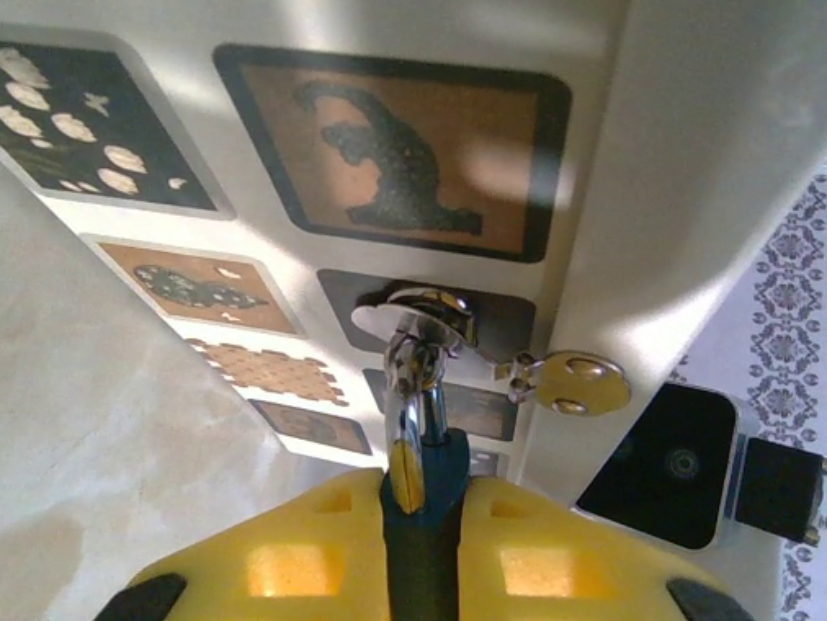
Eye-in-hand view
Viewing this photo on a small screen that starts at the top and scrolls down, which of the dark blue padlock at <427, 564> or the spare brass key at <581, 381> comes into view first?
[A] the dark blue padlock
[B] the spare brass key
B
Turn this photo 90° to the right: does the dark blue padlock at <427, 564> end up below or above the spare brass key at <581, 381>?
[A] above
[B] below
A
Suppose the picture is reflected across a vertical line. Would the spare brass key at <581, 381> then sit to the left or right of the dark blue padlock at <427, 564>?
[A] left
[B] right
A
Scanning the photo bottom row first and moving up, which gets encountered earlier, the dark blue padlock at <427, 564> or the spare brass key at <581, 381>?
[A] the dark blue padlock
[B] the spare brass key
A
